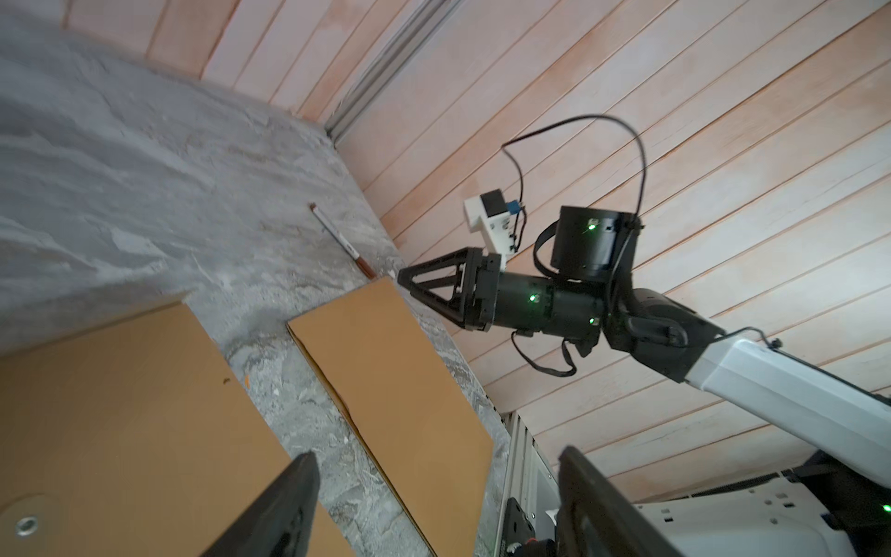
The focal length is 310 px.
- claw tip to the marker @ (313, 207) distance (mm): 436
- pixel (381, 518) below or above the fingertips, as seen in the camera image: below
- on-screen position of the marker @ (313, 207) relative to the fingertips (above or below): above
